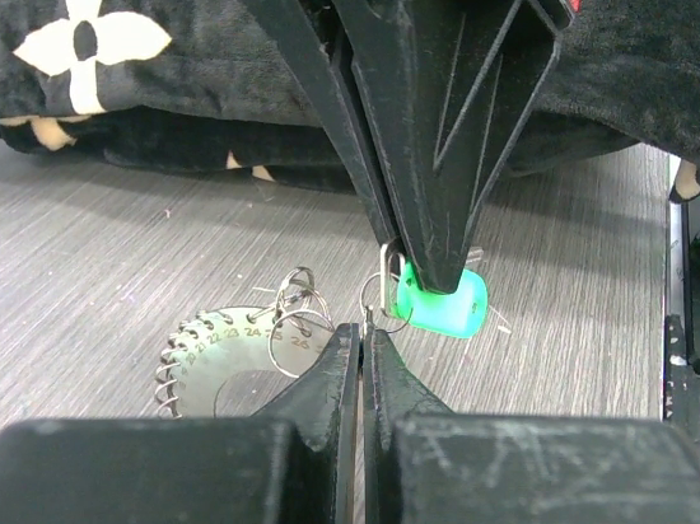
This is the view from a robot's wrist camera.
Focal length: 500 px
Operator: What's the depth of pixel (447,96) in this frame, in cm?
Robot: 13.0 cm.
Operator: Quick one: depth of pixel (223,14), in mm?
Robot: 355 mm.
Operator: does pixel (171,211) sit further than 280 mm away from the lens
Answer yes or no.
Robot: Yes.
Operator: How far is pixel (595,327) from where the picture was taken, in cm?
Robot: 32.0 cm.
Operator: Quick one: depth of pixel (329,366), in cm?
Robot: 10.6 cm.
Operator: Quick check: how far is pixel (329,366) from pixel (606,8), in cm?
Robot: 27.5 cm.
